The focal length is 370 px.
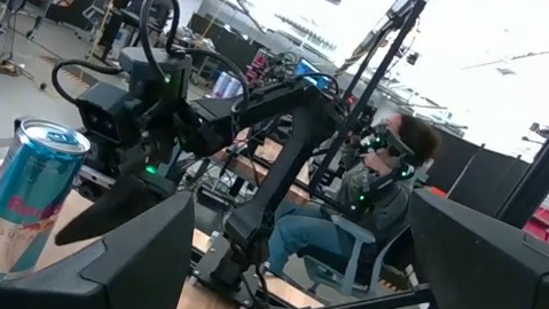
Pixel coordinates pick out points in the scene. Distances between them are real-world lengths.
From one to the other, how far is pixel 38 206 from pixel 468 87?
512.6cm

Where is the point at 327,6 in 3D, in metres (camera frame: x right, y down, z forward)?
(0.724, -2.049, 5.085)

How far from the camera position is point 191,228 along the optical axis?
0.335ft

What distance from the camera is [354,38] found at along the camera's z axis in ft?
16.961

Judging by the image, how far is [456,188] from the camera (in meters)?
3.617

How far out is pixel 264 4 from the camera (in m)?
5.147

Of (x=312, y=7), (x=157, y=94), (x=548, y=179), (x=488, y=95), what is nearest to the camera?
(x=157, y=94)

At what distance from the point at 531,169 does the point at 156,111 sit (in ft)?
1.970

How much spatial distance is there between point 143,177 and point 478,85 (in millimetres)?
5039

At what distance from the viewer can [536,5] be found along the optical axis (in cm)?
328.8

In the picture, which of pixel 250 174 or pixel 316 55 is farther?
pixel 316 55

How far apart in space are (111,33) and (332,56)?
316.1 cm

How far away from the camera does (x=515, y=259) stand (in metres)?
0.067

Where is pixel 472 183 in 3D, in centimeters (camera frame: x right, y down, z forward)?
(188.0, 27.6, 355.3)

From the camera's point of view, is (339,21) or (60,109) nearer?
(60,109)

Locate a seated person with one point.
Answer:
(390, 200)

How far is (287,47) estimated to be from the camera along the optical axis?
5.231 metres

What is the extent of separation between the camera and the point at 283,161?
67.2 centimetres
